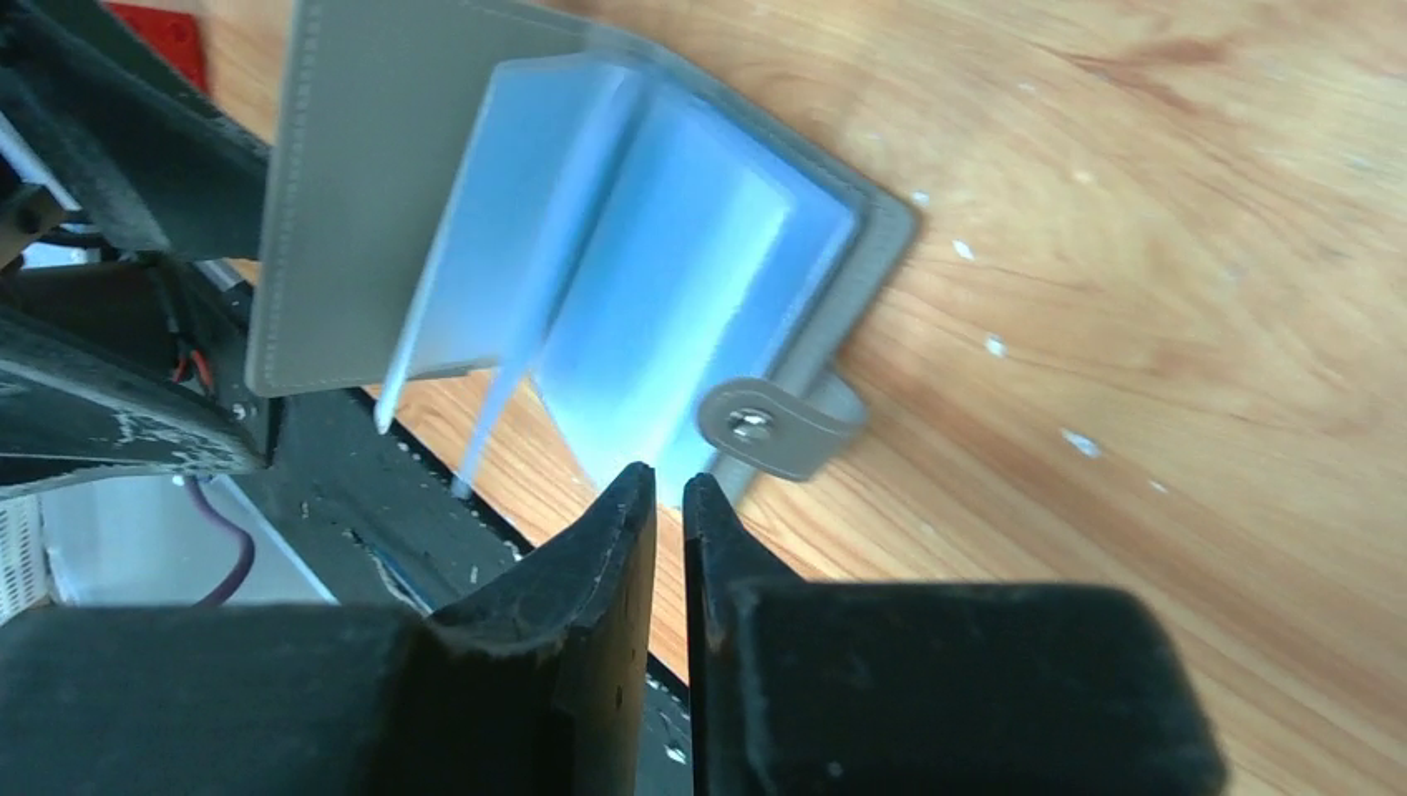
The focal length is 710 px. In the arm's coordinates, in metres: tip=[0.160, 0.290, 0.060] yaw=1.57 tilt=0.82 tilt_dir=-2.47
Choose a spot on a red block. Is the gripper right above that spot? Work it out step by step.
Red block: pixel (173, 37)
Going straight down, the gripper lands at: (773, 423)
Offset right in the picture ~ -0.275 m
Offset up in the picture ~ 0.126 m
Picture right, in the arm's axes = (cos(yaw), sin(yaw)) = (cos(1.57), sin(1.57)) = (0.001, 1.000)
Picture up, in the arm's axes = (-sin(yaw), cos(yaw)) = (-1.000, 0.001)
Move = offset right * picture right + offset up * picture up = -0.275 * (0.001, 1.000) + 0.126 * (-1.000, 0.001) = (-0.126, -0.275) m
New position = tip + move = (0.160, 0.290) + (-0.126, -0.275) = (0.034, 0.015) m
Distance to move = sqrt((-0.126)**2 + (-0.275)**2) = 0.302 m
Lined up (within 0.02 m)? 0.302 >= 0.02, so no
